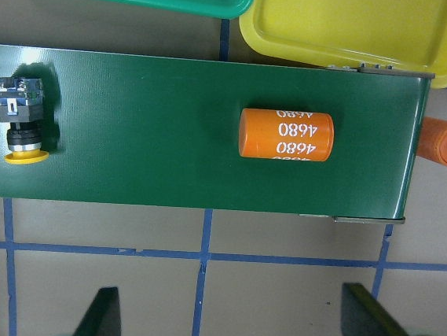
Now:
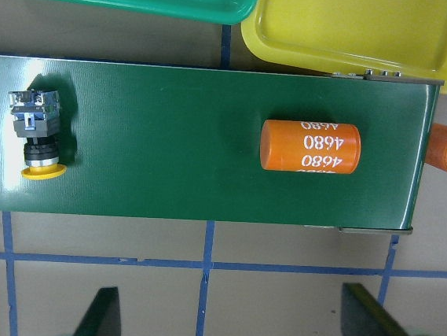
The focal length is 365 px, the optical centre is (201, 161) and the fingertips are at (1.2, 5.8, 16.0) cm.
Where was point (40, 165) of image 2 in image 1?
[22, 150]
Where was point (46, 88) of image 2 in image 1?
[29, 75]
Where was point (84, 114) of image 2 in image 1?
[67, 102]
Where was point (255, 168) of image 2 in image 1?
[234, 156]
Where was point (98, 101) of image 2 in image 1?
[80, 90]
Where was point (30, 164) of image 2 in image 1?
[12, 149]
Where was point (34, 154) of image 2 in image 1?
[17, 139]
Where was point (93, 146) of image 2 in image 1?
[75, 134]
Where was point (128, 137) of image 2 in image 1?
[109, 125]
